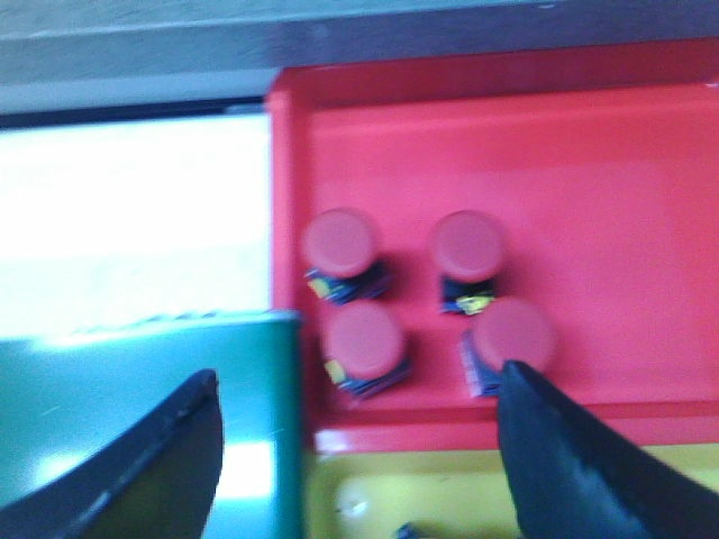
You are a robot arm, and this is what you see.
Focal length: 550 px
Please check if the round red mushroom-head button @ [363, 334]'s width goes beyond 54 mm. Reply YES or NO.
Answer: NO
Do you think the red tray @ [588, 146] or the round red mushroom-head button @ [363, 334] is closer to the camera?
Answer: The round red mushroom-head button is closest.
